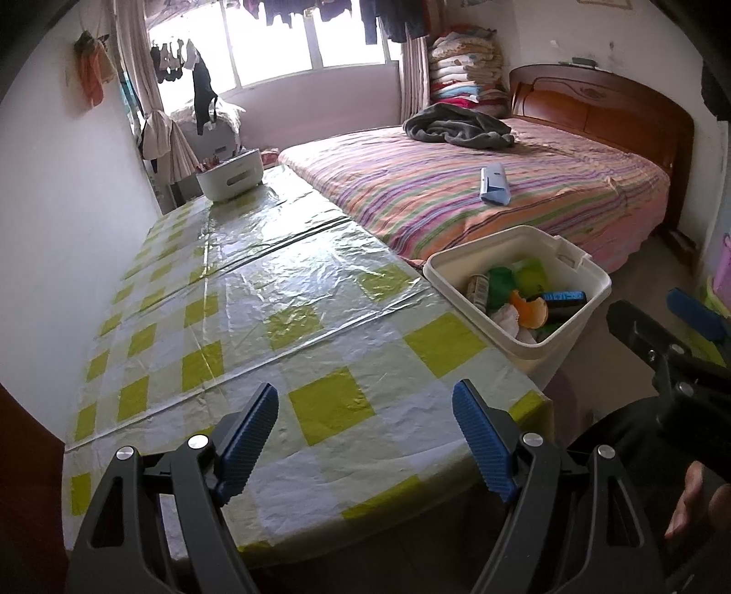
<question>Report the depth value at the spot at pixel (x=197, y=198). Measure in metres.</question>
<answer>0.902 m</answer>
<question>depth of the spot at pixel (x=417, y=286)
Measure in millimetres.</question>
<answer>303 mm</answer>
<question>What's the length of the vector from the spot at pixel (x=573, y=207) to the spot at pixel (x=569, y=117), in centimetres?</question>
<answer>185.3 cm</answer>
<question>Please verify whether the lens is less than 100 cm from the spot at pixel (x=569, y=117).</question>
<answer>no</answer>
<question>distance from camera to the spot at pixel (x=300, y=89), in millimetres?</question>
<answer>1993 mm</answer>
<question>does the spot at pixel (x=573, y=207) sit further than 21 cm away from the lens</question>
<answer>yes</answer>
